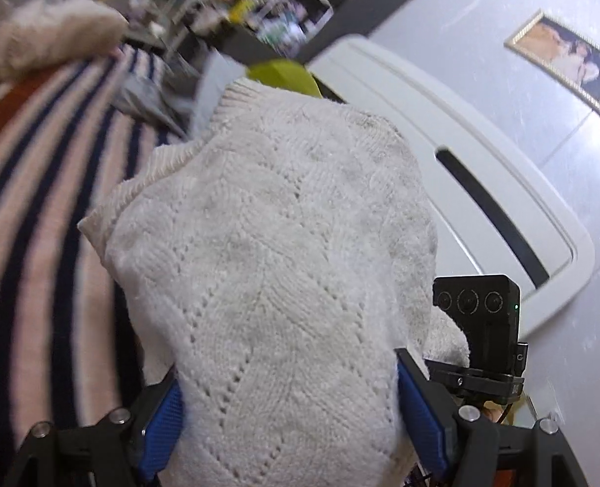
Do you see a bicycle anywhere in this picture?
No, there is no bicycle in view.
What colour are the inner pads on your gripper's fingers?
Dark blue
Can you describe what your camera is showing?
A cream knitted garment is held up between the gripper's fingers, with a striped bed cover on the left and a white headboard against the wall behind.
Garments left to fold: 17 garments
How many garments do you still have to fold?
17 garments
In terms of distance from the camera, by what margin does the white headboard near 468,148 exceed the cream knitted sweater near 276,276 (millimetres)?
About 725 millimetres
quick q: the surface at 75,182 farther from cam than the surface at 267,153? True or false?
True
